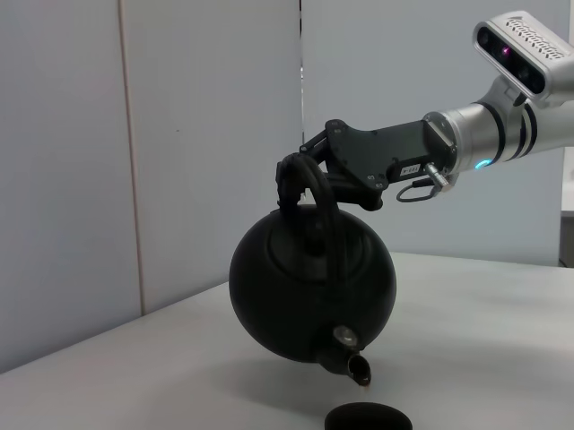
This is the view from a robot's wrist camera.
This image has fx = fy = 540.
Of the arched handle located at column 332, row 219 and pixel column 480, row 141, the camera is closer to the arched handle located at column 332, row 219.
Of the grey panelled wall located at column 207, row 134 and the teapot located at column 309, row 287, the camera is closer to the teapot.
Of pixel column 254, row 152 and pixel column 41, row 96, the camera is closer to pixel column 41, row 96.
Of pixel column 571, row 223 and pixel column 267, row 407, the camera is closer to pixel column 267, row 407.
Of pixel column 356, row 307 and pixel column 115, row 76, the camera is closer to pixel column 356, row 307.
The estimated distance from pixel column 254, row 152 to the teapot located at column 309, row 287 is 47.8 cm.
